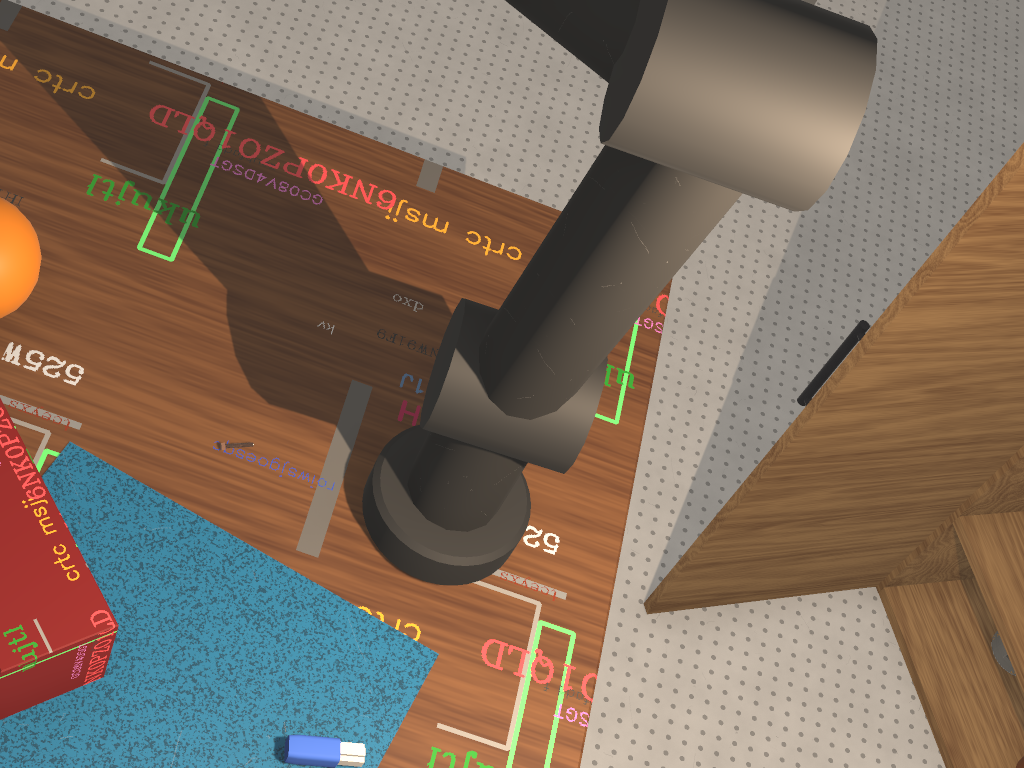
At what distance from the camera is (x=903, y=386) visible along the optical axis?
1.629 metres

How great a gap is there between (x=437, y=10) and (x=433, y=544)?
4.900ft

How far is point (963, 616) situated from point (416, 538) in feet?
3.972

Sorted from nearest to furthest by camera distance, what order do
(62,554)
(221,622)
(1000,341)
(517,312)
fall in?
1. (517,312)
2. (62,554)
3. (221,622)
4. (1000,341)

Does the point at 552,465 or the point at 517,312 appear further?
the point at 552,465

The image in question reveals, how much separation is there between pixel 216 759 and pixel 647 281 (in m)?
0.395

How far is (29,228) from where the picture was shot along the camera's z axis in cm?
106.8

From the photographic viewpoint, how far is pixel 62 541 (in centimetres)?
95.0

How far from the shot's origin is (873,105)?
2.606 m

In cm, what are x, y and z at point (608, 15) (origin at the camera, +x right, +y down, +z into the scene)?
(4.1, -15.7, 73.2)

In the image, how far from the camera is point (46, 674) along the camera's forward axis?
3.069 feet

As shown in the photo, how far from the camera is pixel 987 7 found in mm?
2840

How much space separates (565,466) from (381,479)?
147mm

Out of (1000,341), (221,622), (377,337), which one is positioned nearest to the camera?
(221,622)

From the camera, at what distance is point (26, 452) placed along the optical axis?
97.3 cm

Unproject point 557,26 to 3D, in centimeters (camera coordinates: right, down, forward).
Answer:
(2.1, -16.3, 78.0)

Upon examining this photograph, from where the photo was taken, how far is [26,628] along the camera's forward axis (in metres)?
0.916

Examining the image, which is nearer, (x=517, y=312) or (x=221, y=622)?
(x=517, y=312)

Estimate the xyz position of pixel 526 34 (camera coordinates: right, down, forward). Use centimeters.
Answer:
(2.1, -49.9, 245.0)

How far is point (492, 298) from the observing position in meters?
1.237

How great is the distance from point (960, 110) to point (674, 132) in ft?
6.951

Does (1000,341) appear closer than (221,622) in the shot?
No

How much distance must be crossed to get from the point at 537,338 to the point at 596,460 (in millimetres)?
319
